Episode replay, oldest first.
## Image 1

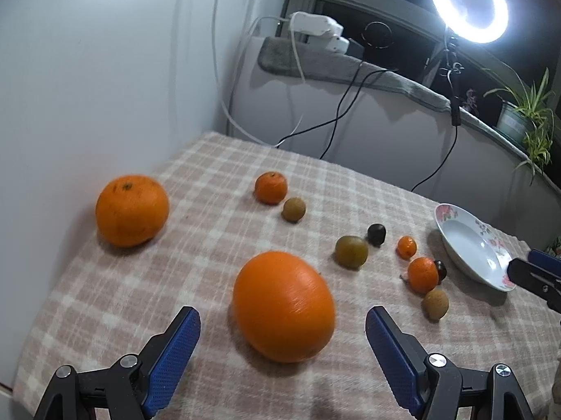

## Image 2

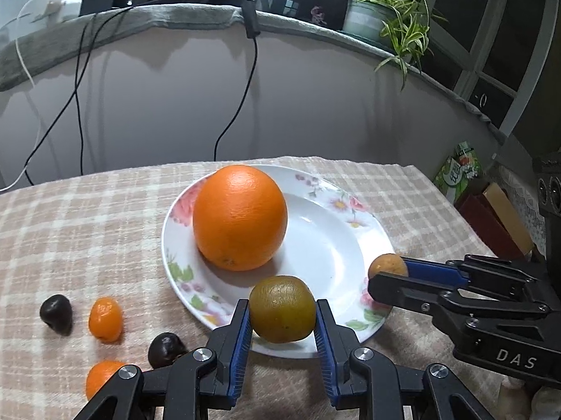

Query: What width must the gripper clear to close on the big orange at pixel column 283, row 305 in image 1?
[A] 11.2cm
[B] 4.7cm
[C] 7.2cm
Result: [C]
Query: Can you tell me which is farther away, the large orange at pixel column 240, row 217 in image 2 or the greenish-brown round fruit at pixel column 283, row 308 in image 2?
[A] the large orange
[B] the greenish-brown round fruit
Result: [A]
